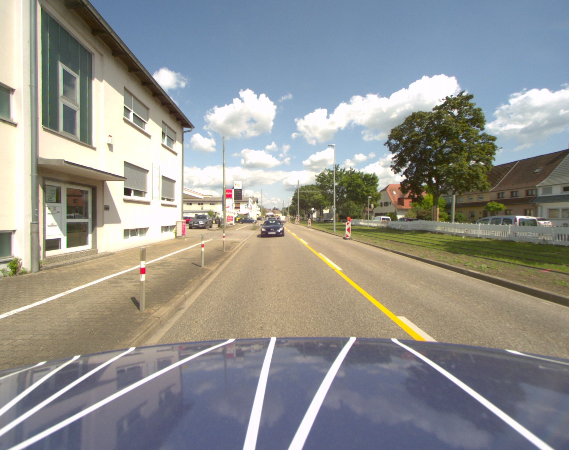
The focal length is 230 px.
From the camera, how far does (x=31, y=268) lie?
522 centimetres

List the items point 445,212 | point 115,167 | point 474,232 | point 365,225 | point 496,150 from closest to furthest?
point 115,167 → point 474,232 → point 496,150 → point 365,225 → point 445,212

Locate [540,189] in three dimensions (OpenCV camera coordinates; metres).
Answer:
(31.57, -4.43, 30.59)

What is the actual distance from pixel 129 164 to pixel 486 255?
1561 cm

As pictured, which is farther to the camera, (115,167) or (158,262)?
(115,167)

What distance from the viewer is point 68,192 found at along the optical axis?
666cm

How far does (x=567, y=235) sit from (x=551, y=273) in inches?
329

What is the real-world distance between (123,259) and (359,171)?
38.9 meters

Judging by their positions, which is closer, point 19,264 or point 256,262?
point 19,264

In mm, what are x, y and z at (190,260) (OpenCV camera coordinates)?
(-3399, 1264, 8294)

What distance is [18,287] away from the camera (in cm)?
472

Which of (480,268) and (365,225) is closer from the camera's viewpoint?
(480,268)

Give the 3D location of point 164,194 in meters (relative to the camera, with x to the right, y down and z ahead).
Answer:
(-6.72, -1.68, 12.77)

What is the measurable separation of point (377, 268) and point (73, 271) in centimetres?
884

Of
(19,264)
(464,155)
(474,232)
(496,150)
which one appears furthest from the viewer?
(496,150)

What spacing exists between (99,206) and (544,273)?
1425 cm

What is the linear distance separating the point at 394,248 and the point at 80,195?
13.4 metres

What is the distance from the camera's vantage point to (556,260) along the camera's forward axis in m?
9.87

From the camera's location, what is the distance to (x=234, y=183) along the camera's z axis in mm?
38718

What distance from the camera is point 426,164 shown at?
2465cm

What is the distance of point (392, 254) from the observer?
10559 mm

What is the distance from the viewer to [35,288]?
4749 millimetres

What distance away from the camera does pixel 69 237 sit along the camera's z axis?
766cm
